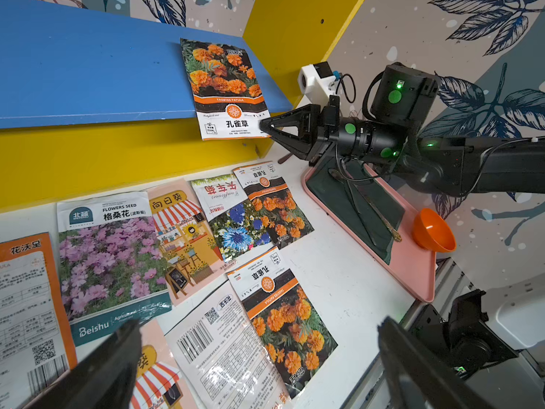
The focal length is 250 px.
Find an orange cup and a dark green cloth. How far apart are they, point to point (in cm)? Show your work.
Orange cup: pixel (429, 232), depth ≈ 64.6 cm
Dark green cloth: pixel (327, 188), depth ≈ 60.0 cm
Offset across the image ≈ 30.2 cm
Depth offset = 64.6 − 60.0 = 4.6 cm
Distance = √(offset across the image² + depth offset²) = √(30.2² + 4.6²) = 30.5 cm
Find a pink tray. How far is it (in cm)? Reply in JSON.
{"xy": [412, 265], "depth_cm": 58.2}
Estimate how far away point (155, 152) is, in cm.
43.4
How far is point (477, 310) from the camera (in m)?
0.353
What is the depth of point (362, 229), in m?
0.575
